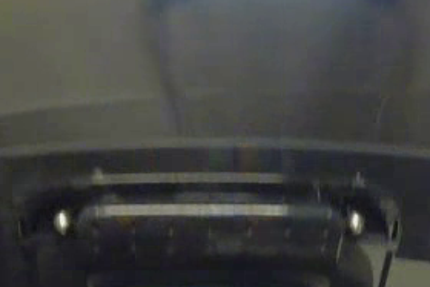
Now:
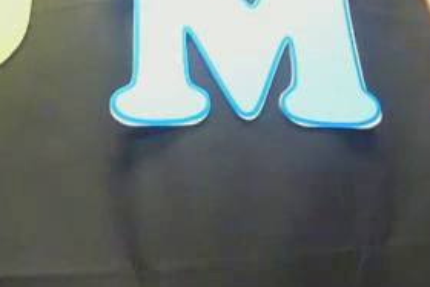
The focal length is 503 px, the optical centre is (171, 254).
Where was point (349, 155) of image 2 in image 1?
[371, 8]
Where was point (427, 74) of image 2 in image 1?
out of view
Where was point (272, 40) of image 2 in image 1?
out of view
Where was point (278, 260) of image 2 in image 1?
[301, 99]
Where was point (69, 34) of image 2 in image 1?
out of view
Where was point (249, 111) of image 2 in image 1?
out of view
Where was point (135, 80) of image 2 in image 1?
out of view
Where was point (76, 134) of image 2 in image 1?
out of view
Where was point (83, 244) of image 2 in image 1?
[119, 83]
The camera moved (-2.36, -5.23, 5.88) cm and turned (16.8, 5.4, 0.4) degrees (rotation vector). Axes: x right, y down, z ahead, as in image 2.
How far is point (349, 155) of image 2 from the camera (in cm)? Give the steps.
Same point in image 1: (371, 8)
Lens distortion: too large to triangulate
Depth ≈ 60.1 cm
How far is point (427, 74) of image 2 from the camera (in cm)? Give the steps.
Same point in image 1: out of view, so can't triangulate
Depth ≈ 60.4 cm
